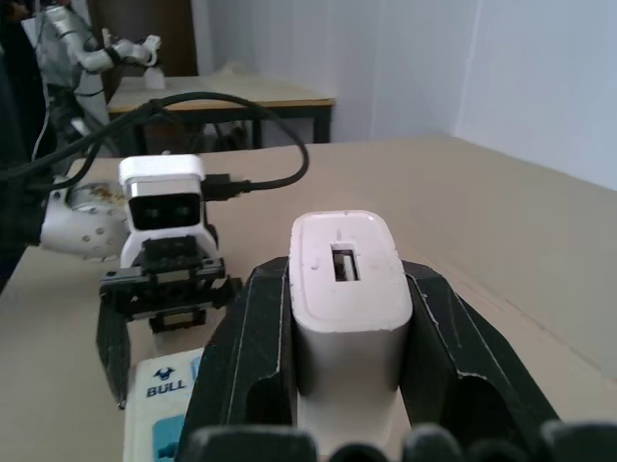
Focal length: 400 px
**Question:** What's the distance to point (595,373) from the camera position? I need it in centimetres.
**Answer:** It's about 28.4 centimetres away.

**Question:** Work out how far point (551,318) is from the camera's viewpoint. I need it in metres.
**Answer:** Its depth is about 0.340 metres.

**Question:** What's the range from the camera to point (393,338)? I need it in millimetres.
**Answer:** Maybe 69 millimetres.

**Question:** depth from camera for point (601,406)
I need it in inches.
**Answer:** Looks like 10.1 inches.

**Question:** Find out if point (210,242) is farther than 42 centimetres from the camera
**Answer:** Nope

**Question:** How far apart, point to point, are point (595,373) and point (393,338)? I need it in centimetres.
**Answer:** About 30.3 centimetres.

